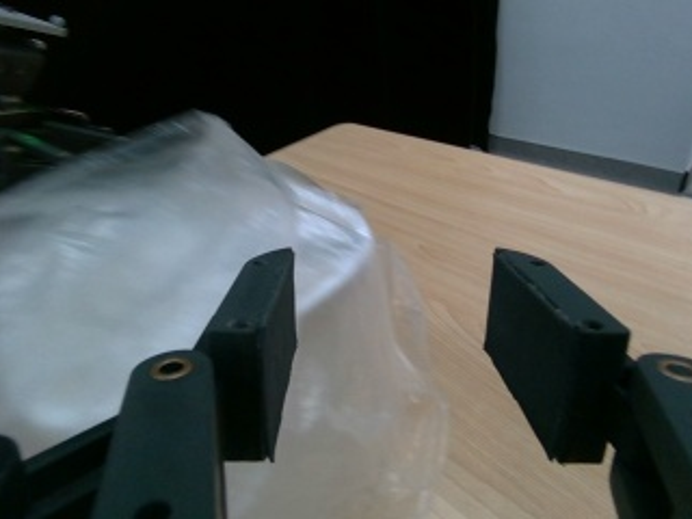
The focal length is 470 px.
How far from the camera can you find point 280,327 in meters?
0.081

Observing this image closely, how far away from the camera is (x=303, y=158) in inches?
25.60

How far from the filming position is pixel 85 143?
0.945 feet

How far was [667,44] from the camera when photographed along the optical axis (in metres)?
1.408

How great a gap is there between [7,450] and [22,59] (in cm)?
28.1

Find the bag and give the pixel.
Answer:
(130, 314)

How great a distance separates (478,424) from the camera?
10.87 inches

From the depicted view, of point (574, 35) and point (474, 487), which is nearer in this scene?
point (474, 487)

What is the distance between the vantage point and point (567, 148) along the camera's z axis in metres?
1.795

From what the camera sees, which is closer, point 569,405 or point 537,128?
point 569,405

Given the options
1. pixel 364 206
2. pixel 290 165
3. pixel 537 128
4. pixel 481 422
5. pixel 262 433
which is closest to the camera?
pixel 262 433

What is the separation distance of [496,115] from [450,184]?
159.6cm

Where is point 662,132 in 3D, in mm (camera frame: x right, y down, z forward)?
(1051, -420, 1536)

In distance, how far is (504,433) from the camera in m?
0.269

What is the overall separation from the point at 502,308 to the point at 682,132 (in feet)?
5.928

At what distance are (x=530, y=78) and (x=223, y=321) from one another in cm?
196.5

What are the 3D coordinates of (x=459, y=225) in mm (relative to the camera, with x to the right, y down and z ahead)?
(110, -33, 455)

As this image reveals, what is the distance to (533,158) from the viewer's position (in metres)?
1.917
